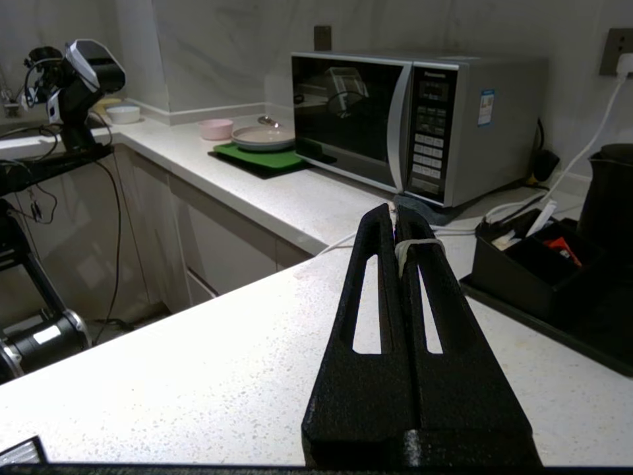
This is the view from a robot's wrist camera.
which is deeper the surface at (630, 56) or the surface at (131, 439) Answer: surface at (630, 56)
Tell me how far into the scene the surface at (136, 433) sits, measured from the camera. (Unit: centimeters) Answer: 42.3
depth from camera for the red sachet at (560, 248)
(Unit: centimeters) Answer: 60.3
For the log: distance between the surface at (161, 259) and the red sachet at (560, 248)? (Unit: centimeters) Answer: 145.9
